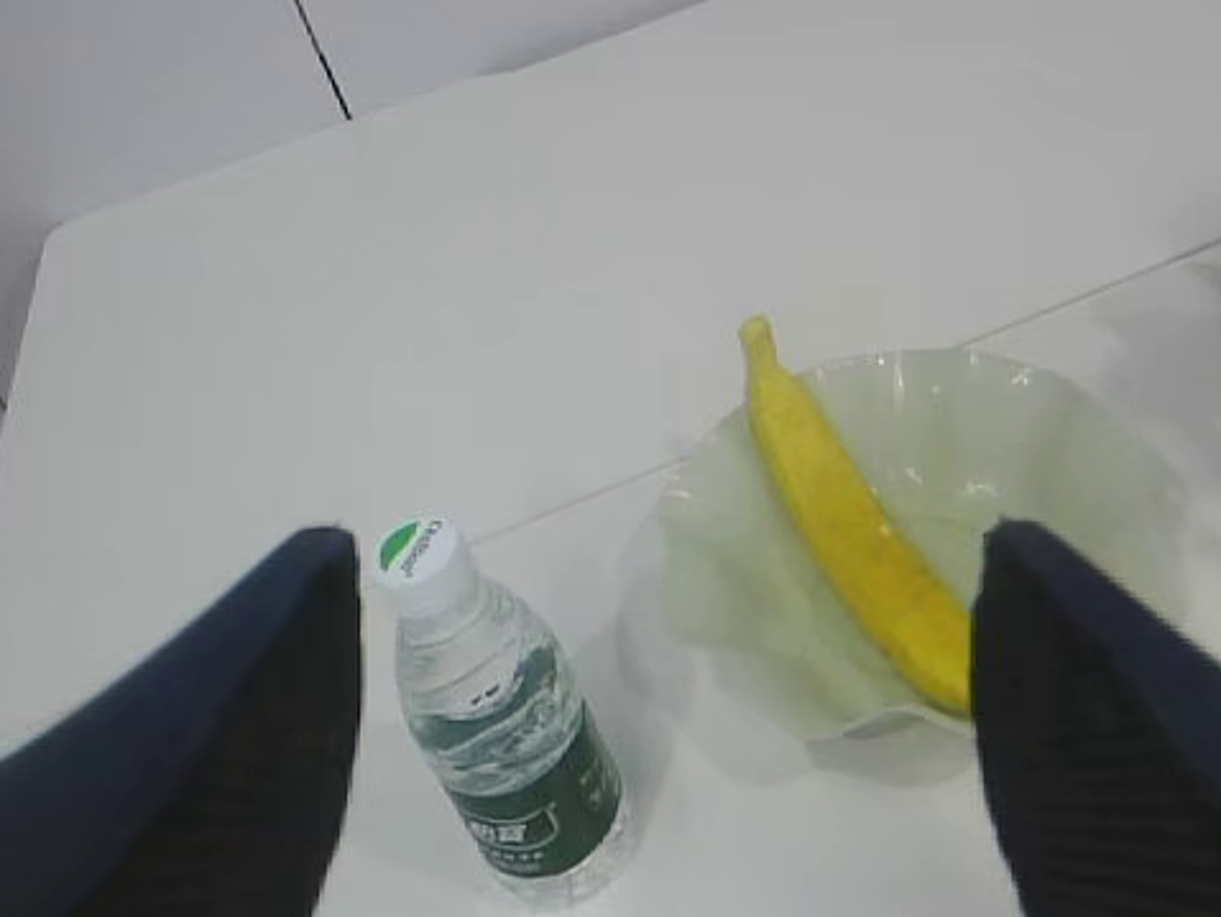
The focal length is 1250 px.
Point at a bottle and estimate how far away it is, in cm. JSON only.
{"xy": [499, 719], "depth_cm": 42.6}
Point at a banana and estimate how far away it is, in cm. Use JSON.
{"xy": [885, 581], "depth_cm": 52.8}
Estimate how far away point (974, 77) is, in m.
0.923
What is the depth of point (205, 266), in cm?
98.2
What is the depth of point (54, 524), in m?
0.761
